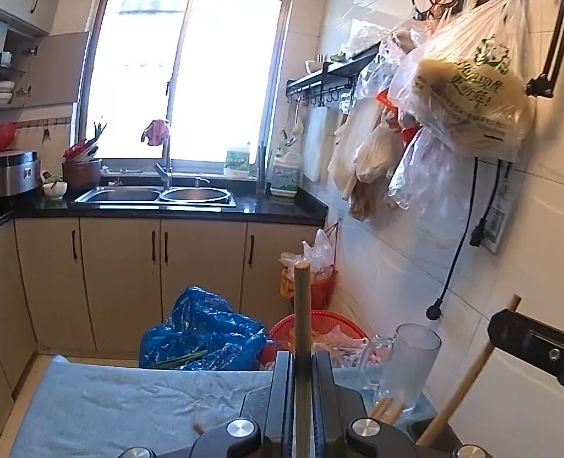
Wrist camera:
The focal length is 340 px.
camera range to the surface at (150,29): 1.65 metres
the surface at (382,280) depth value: 0.99 metres
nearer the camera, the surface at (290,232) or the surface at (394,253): the surface at (394,253)
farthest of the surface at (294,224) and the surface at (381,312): the surface at (294,224)
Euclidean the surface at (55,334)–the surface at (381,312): 1.52 metres
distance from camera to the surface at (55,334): 1.36 metres
